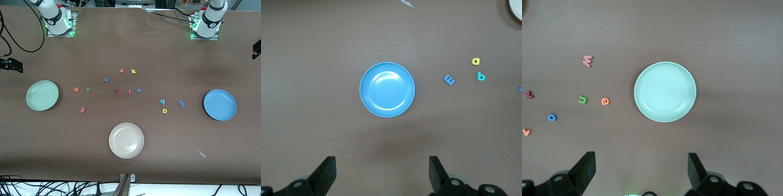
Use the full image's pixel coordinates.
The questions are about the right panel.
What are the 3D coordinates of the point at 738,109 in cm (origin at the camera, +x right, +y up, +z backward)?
(29.8, -3.9, -55.2)

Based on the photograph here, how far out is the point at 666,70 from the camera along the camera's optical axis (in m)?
0.502

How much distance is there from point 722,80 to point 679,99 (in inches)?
6.12

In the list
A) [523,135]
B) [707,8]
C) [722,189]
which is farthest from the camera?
[523,135]

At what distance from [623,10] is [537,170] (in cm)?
67.3

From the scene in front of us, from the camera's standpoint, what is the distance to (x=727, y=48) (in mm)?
494

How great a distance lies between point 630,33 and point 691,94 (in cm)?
27.1

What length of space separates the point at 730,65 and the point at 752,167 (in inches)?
16.58

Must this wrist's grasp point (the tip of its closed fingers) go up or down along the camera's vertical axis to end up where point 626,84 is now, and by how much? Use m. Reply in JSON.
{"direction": "up", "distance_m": 0.107}

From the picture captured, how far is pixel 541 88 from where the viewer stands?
52.1 cm

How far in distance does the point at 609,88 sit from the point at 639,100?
10.9cm

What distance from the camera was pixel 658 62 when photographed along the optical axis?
0.503m

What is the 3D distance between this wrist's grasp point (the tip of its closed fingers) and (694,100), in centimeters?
38.1

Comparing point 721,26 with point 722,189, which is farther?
point 721,26

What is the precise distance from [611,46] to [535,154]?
50.1cm

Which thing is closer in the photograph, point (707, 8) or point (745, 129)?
point (707, 8)

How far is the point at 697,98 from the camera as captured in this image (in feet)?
1.766

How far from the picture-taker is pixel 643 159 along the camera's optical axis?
605mm

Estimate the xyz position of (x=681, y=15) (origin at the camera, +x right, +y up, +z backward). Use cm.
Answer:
(8.2, 24.6, -46.6)

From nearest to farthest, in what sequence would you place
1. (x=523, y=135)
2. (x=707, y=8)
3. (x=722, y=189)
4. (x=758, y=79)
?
(x=722, y=189)
(x=707, y=8)
(x=758, y=79)
(x=523, y=135)

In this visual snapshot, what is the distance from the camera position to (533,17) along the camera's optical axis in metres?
0.462

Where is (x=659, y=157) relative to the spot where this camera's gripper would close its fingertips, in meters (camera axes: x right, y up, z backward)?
(0.033, -0.167, -0.441)

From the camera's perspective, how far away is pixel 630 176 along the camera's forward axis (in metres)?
0.629

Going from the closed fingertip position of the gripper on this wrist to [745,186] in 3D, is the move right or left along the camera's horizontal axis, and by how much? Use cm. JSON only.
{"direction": "right", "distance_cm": 6.7}

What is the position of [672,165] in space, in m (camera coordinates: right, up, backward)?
(0.073, -0.262, -0.615)

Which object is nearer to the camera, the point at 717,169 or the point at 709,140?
the point at 709,140

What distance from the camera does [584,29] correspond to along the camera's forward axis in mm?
472
